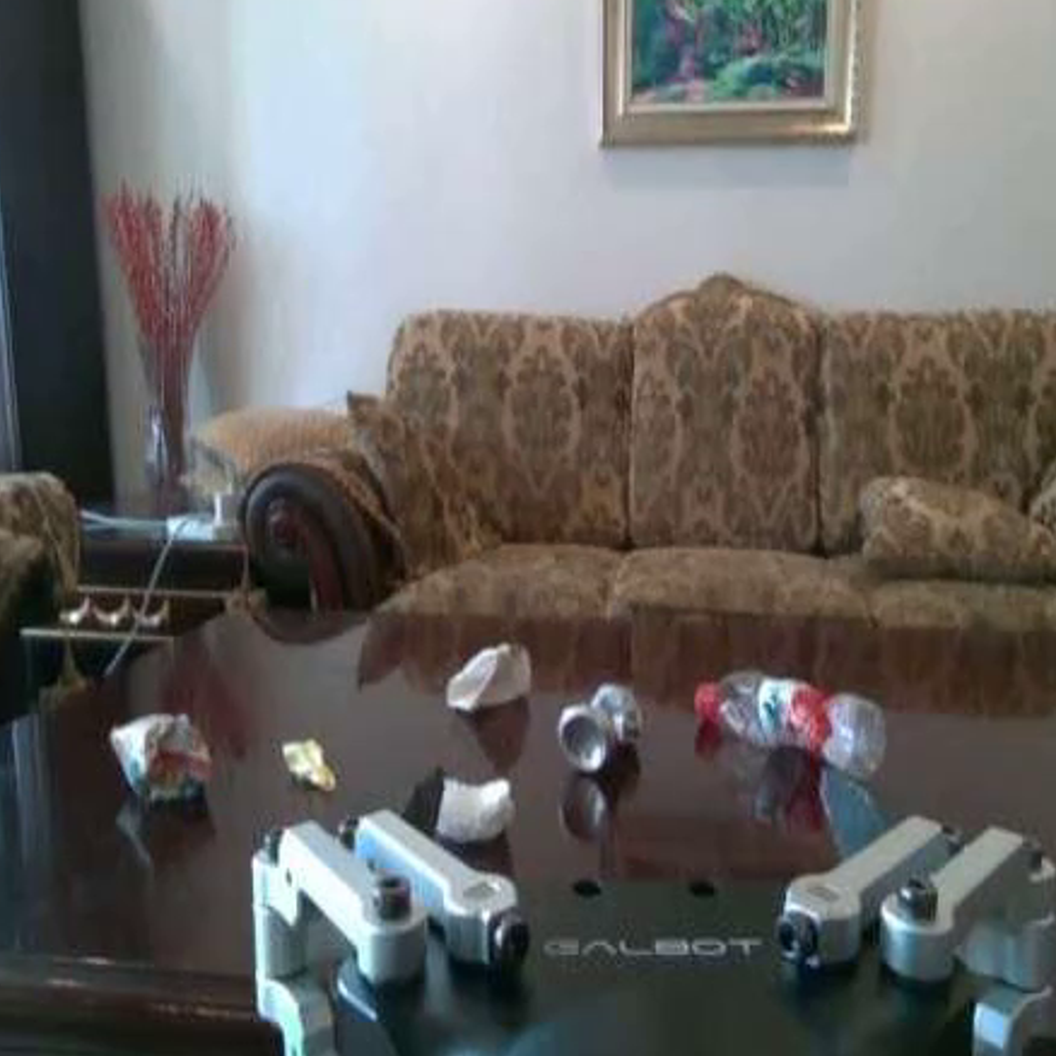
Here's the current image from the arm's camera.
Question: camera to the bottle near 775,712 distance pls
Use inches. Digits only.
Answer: 31.9

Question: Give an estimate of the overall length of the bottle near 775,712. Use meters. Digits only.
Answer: 0.210

